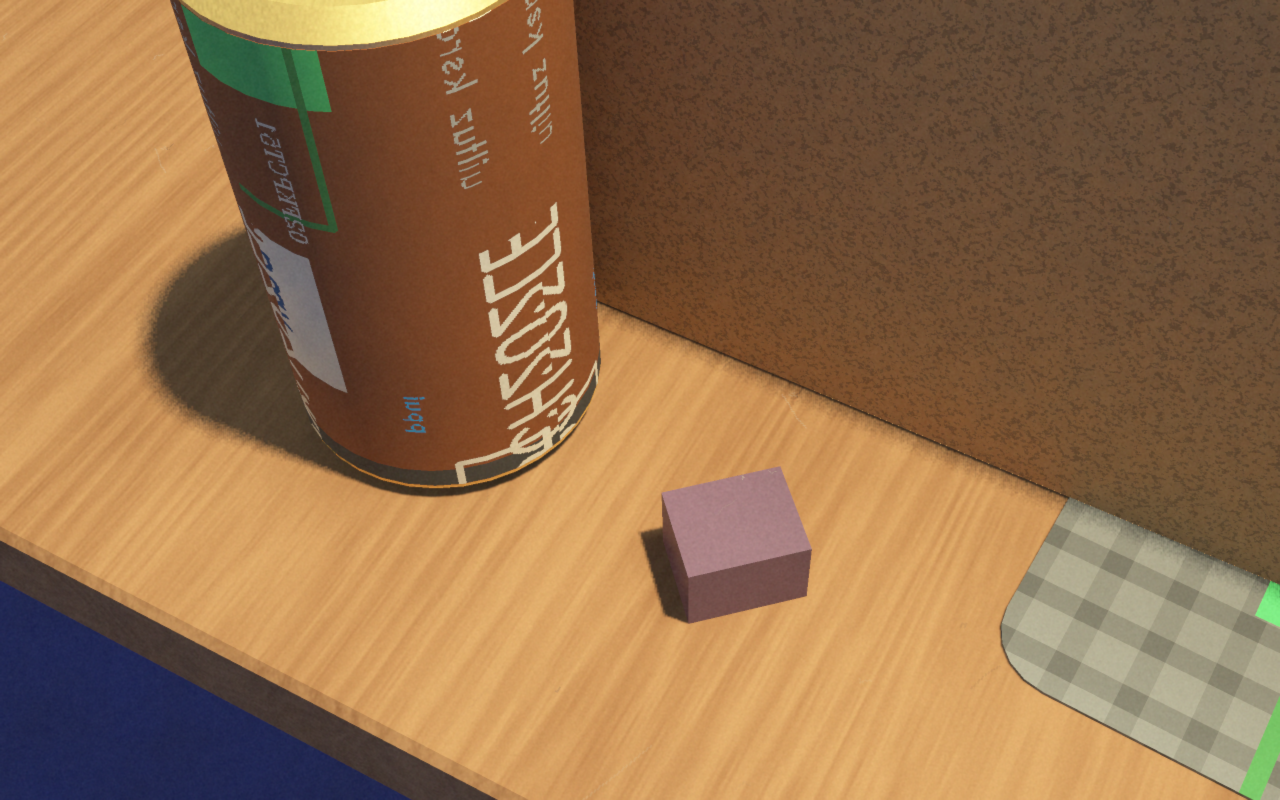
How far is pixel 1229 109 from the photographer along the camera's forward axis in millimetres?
227

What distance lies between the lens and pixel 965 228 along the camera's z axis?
0.27 meters

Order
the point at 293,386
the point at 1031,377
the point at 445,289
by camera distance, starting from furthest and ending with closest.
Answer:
the point at 293,386, the point at 1031,377, the point at 445,289

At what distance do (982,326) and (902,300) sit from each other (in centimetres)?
1.6

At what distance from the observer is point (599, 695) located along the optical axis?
0.29 m

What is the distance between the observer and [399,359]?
0.28 m

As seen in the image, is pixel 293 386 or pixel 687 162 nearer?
pixel 687 162

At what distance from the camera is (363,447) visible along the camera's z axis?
307mm

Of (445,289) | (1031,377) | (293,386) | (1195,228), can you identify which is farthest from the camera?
(293,386)

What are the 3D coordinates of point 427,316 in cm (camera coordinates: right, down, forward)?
(-3.8, -1.5, 27.1)

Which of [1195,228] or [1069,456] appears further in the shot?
[1069,456]

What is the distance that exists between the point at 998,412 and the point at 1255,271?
68 mm

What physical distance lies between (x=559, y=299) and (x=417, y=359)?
1.17 inches

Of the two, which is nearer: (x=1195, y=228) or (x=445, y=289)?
(x=1195, y=228)

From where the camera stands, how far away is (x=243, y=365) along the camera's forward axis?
340mm

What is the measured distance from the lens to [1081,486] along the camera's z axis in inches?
12.04

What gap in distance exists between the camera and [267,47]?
22.6cm

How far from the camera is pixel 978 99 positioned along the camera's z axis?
25.0cm

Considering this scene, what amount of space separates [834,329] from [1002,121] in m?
0.07

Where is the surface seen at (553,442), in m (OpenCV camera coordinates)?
(-0.018, 0.009, 0.316)

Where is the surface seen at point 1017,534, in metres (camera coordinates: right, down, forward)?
(0.077, 0.027, 0.306)

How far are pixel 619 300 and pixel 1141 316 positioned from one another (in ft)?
0.40

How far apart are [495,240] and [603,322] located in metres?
0.08
